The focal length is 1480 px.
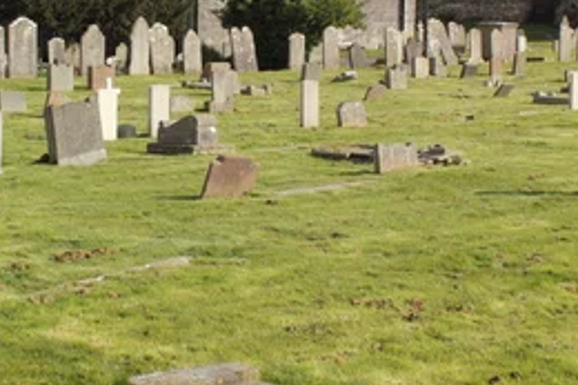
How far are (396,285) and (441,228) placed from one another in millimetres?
2763

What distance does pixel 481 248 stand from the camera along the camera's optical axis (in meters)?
13.8

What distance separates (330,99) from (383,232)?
1435 centimetres

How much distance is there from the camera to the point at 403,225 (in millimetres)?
14821

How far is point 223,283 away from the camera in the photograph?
39.0 ft

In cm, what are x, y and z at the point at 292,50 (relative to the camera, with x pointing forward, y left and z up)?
(3753, -9, 360)

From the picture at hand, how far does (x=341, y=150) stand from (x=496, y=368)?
390 inches

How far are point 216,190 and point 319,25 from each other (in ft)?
78.0

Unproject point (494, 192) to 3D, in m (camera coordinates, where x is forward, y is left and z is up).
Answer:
(17.20, -2.33, 0.01)

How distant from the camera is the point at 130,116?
24661mm

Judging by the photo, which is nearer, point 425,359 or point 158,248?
point 425,359

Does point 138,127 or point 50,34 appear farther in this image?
point 50,34

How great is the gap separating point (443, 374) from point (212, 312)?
2005 mm

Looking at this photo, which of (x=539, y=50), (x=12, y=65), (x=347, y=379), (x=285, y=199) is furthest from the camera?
(x=539, y=50)

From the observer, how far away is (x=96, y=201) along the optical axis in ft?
51.6

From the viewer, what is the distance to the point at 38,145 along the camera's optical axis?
20.0 metres

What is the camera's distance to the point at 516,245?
1396 cm

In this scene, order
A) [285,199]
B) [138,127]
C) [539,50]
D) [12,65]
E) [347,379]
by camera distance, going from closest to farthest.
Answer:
[347,379]
[285,199]
[138,127]
[12,65]
[539,50]

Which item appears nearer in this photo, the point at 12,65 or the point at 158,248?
the point at 158,248

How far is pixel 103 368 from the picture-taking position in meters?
9.40

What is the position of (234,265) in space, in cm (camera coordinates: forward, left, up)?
(1259, 46, -62)

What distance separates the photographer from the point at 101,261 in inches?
498

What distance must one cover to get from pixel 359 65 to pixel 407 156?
19.8 metres
